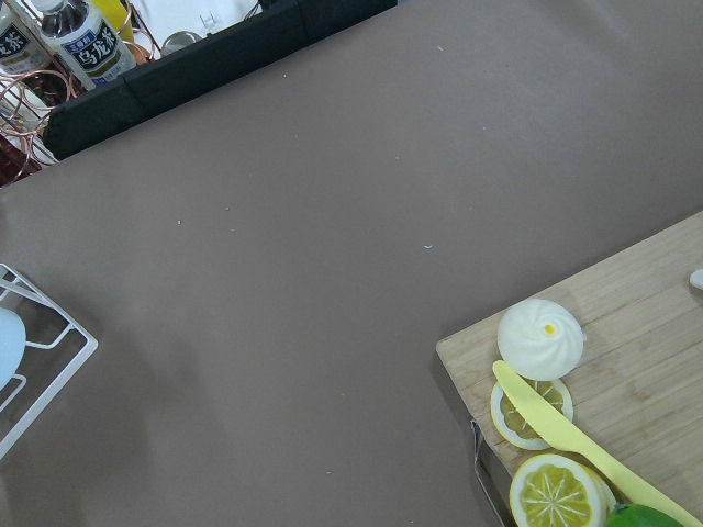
From the lens, the surface at (x=586, y=483) is about 0.335 metres away.
The z-distance from the camera to the surface at (x=201, y=257) is 0.467 metres.
In camera coordinates, the surface at (x=597, y=284) has a depth of 0.401 metres.
Comparing the surface at (x=432, y=453) and the surface at (x=58, y=362), the more distant object is the surface at (x=58, y=362).
The surface at (x=597, y=284) and the surface at (x=58, y=362) sit about 0.454 metres from each other.
The real-world distance between the surface at (x=586, y=483) and the surface at (x=322, y=118) is approximately 0.384 metres.
Looking through the camera, the surface at (x=322, y=118) is about 0.507 metres away.
From the lens, the surface at (x=700, y=467) is about 0.347 metres away.
